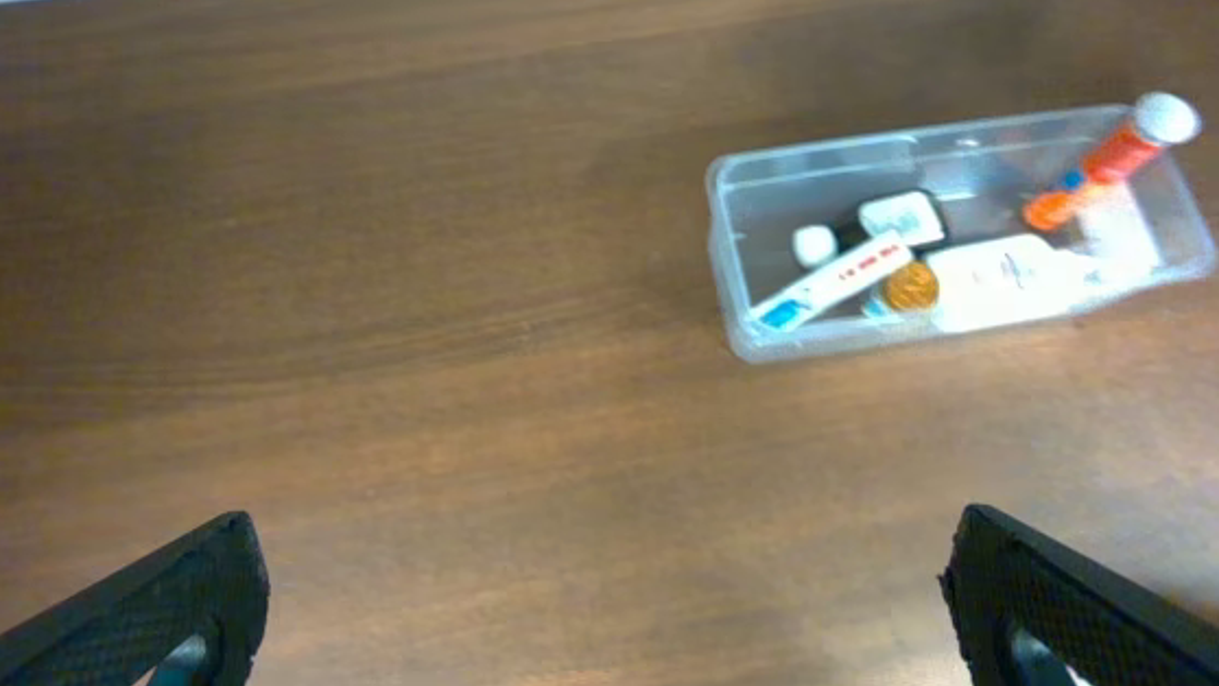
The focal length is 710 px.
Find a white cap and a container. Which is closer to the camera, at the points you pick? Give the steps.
White cap: pixel (1167, 119), depth ~ 44.6 cm
Container: pixel (984, 162), depth ~ 53.9 cm
Depths: 44.6 < 53.9
Answer: white cap
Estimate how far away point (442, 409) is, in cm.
52.3
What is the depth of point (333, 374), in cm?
53.3
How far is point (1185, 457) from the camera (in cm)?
51.2
